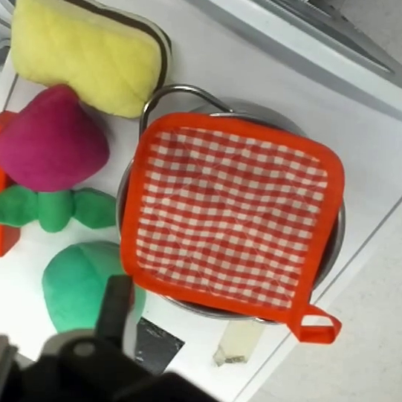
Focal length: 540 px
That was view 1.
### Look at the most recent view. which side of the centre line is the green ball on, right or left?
left

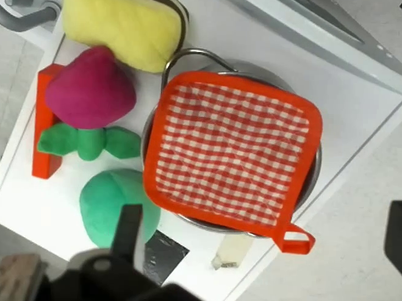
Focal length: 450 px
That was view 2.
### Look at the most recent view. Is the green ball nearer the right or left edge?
left

